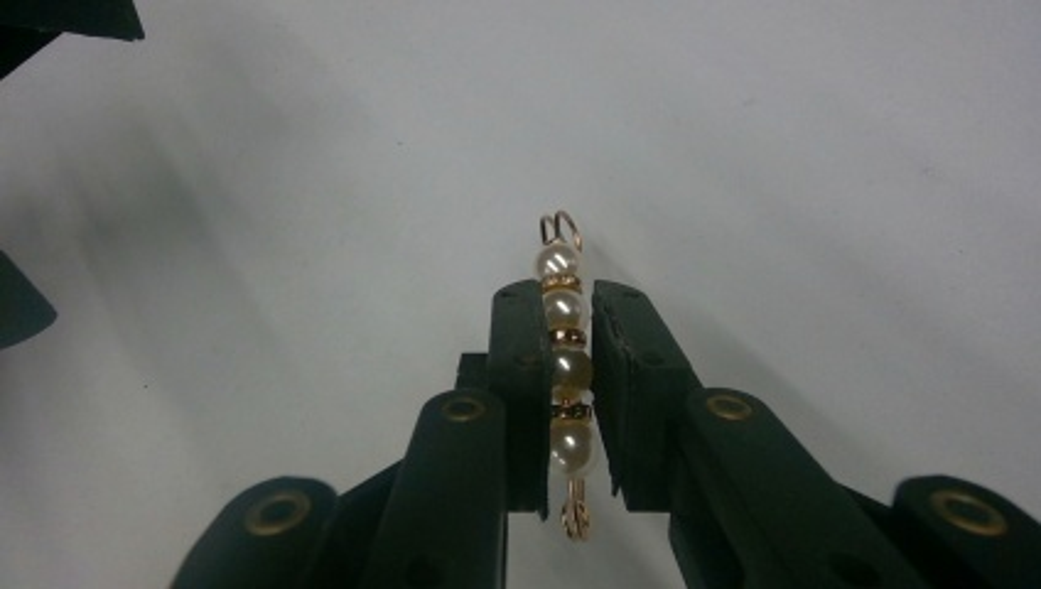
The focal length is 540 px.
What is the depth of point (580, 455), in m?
0.091
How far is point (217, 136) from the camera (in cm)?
20.1
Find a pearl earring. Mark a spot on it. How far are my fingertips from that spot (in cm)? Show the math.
Where the fingertips would meet: at (561, 325), depth ≈ 11.2 cm
Pearl earring: at (573, 430), depth ≈ 9.1 cm
Ahead = object depth − fingertip depth = 9.1 − 11.2 = -2.1 cm
Right of the fingertips ≈ 0.0 cm
Down from the fingertips ≈ 1.7 cm
Distance = √(ahead² + right² + down²) = √((-2.1)² + 0.0² + 1.7²) = 2.7 cm
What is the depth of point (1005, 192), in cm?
12.5
